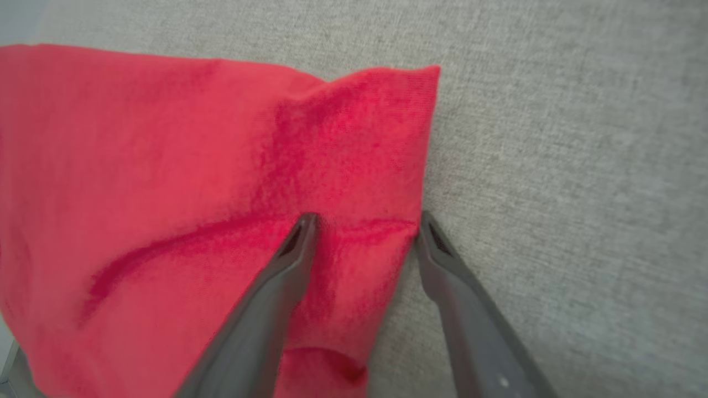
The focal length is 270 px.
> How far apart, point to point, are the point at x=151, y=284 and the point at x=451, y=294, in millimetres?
Roughly 130mm
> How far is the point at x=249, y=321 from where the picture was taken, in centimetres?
Roughly 6.5cm
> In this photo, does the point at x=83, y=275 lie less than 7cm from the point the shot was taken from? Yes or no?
No
